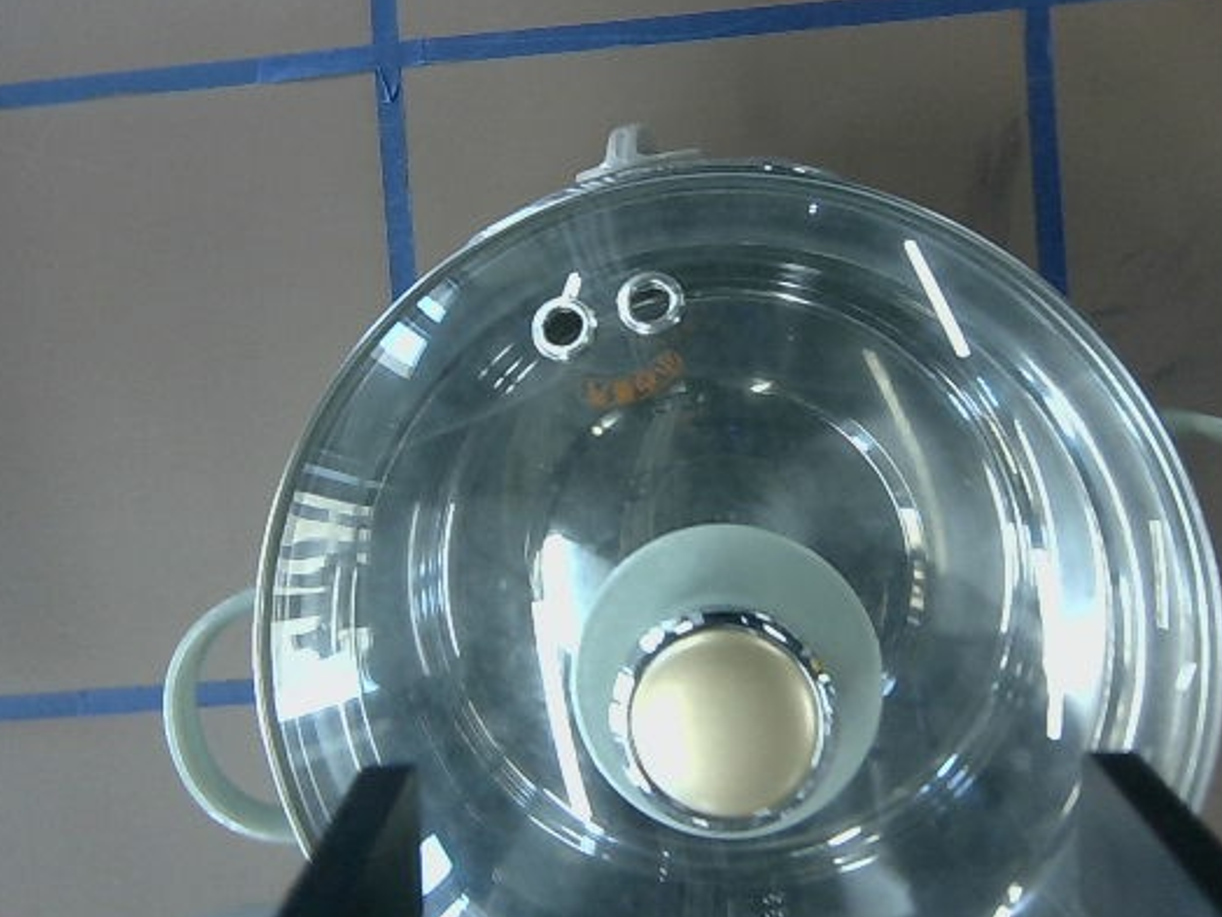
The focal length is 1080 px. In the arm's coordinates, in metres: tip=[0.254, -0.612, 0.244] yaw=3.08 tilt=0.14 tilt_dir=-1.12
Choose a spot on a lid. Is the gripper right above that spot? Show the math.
Lid: at (689, 624)
Going straight down, the gripper lands at: (741, 688)
Offset right in the image ≈ -0.010 m
Offset up in the image ≈ 0.012 m
Image right, in the arm's axes = (cos(yaw), sin(yaw)) = (cos(3.08), sin(3.08)) = (-0.998, 0.062)
Image up, in the arm's axes = (-sin(yaw), cos(yaw)) = (-0.062, -0.998)
Move = offset right × image right + offset up × image up = -0.010 × (-0.998, 0.062) + 0.012 × (-0.062, -0.998) = (0.009, -0.013) m
New position = tip + move = (0.254, -0.612) + (0.009, -0.013) = (0.263, -0.625) m
Length of the move = √(0.009² + (-0.013)²) = 0.016 m
Lined up (within 0.02 m)? 0.016 < 0.02, so yes
